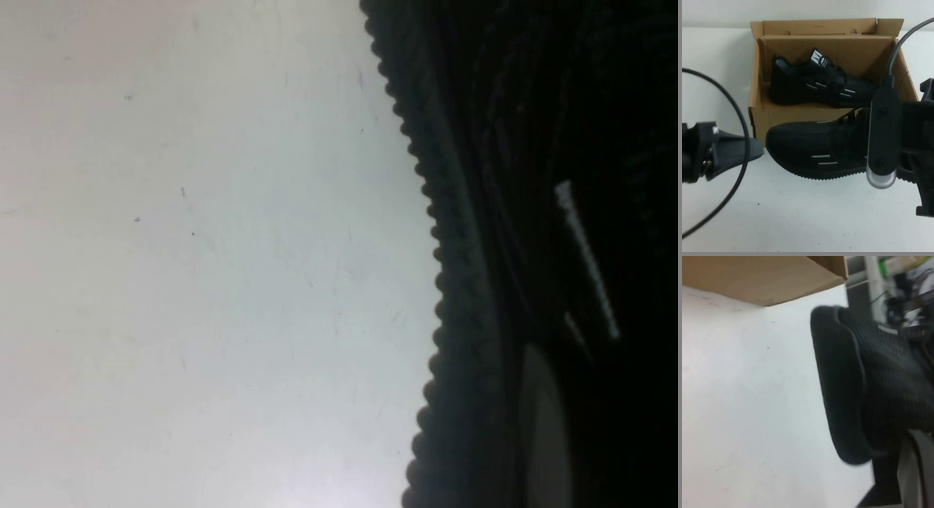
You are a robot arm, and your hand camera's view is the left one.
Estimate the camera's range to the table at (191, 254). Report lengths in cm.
31.1 centimeters
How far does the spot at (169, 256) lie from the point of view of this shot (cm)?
30.6 centimeters
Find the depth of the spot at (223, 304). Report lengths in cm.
31.9 centimeters
